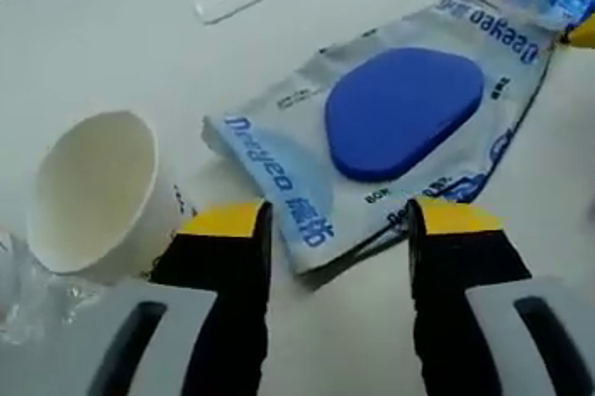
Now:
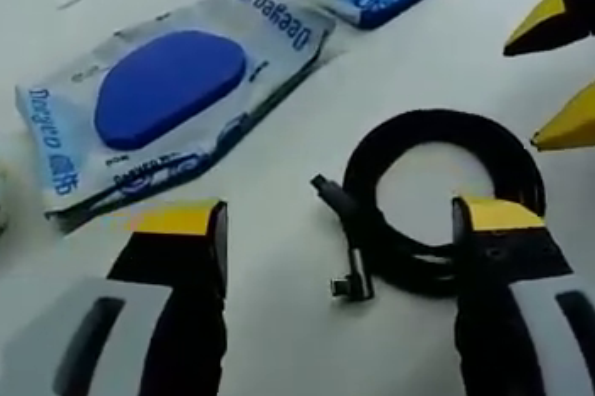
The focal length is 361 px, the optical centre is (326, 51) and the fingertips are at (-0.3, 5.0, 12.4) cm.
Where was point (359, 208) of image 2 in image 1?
out of view
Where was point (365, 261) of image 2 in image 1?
out of view
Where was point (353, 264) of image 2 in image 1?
out of view
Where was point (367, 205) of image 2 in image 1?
out of view
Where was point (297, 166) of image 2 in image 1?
[557, 175]
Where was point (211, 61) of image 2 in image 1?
[452, 79]
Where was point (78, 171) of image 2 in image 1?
[326, 215]
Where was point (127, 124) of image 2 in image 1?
[379, 153]
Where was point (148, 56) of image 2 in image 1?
[373, 76]
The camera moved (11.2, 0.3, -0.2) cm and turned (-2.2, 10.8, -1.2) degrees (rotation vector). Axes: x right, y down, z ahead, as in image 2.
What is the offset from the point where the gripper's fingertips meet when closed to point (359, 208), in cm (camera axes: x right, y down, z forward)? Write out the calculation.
Same point in image 1: out of view, so can't triangulate
Estimated depth ≈ 15.2 cm
Right of the camera ≈ 1.5 cm
Down from the camera ≈ 7.1 cm
From the fingertips = (right, down, depth) - fingertips = (1.5, 7.1, 15.2) - (-0.3, 5.0, 12.4) = (1.8, 2.1, 2.8) cm
Between the fingers? no
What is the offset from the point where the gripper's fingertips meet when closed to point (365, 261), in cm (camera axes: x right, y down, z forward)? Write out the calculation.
Same point in image 1: out of view, so can't triangulate
Estimated depth ≈ 13.8 cm
Right of the camera ≈ 1.7 cm
Down from the camera ≈ 9.2 cm
From the fingertips = (right, down, depth) - fingertips = (1.7, 9.2, 13.8) - (-0.3, 5.0, 12.4) = (2.0, 4.2, 1.4) cm
Between the fingers? no
